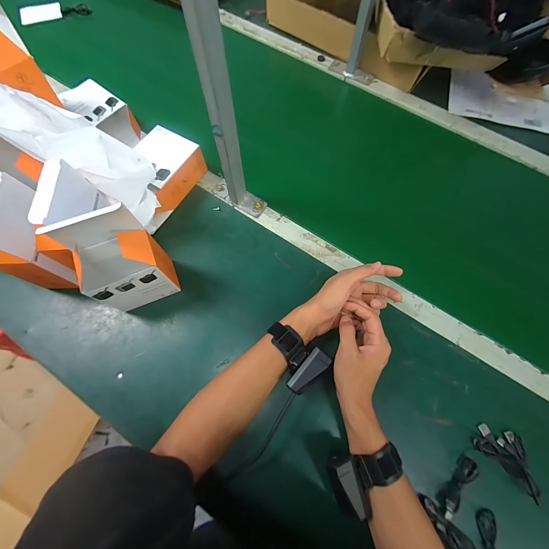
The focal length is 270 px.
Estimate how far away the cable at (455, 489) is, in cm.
36.7
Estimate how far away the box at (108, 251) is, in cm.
38.3
